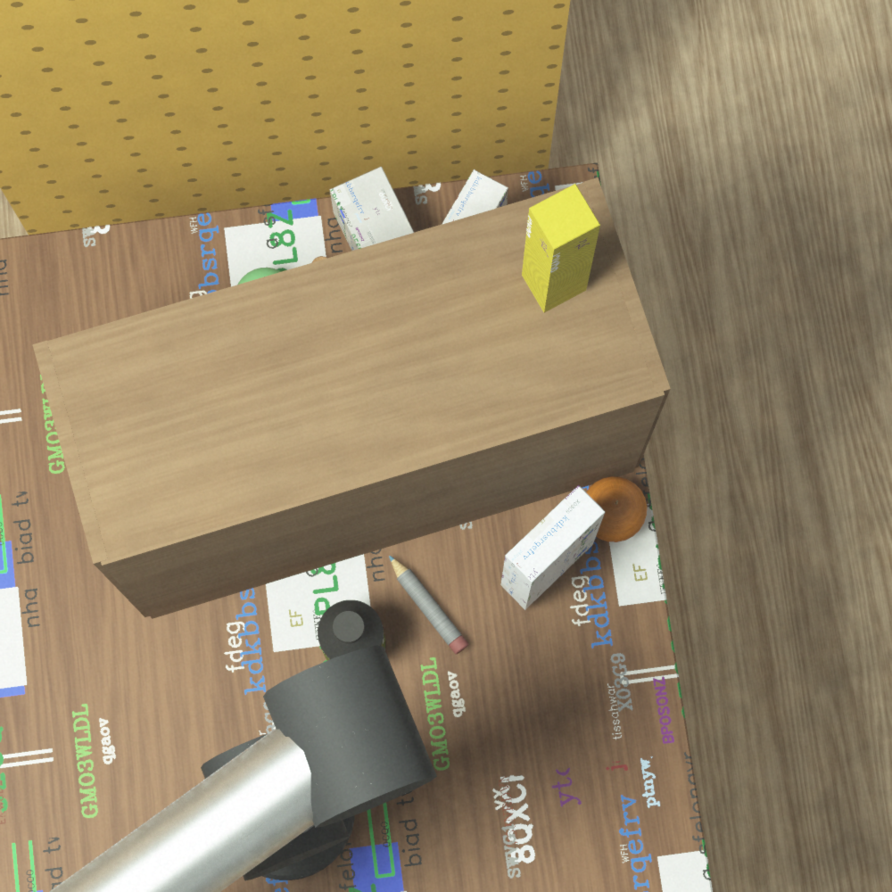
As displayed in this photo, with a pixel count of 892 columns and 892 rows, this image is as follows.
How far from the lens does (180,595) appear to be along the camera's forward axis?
2.125m

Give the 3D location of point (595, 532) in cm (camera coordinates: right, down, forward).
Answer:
(14.9, 8.6, 213.6)

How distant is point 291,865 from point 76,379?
541mm

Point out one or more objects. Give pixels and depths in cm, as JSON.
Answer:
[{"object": "box", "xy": [559, 247], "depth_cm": 175.3}, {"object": "bottle", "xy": [349, 628], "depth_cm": 206.3}]

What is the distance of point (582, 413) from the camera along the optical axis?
1.909 metres

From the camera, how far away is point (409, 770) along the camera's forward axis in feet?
5.490

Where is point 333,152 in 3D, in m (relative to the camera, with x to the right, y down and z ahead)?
(-0.149, -0.386, 2.830)

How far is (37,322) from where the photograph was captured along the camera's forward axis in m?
2.271

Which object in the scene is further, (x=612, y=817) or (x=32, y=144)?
(x=32, y=144)

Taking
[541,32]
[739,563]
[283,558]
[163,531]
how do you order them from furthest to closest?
[739,563] > [541,32] > [283,558] > [163,531]

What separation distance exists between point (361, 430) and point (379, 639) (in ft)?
0.918

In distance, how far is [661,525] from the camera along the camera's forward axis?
3.040 metres

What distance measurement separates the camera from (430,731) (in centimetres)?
217.6

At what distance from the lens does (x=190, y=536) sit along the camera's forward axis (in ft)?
6.185

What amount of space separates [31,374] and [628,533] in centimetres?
64.7

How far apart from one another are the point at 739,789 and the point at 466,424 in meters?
1.224

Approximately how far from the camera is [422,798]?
2.161 m
